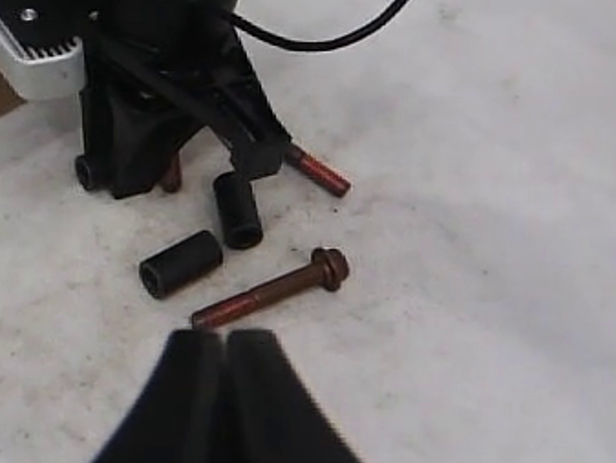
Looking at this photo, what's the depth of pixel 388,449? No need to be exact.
37 centimeters
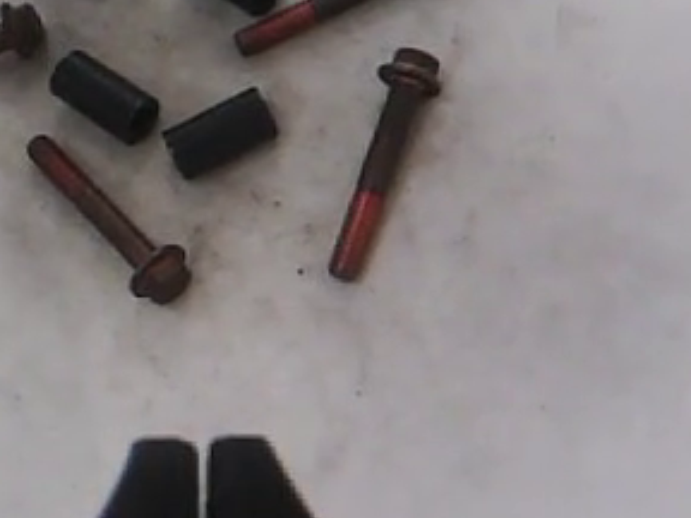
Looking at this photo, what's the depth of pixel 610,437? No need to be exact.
34 centimeters
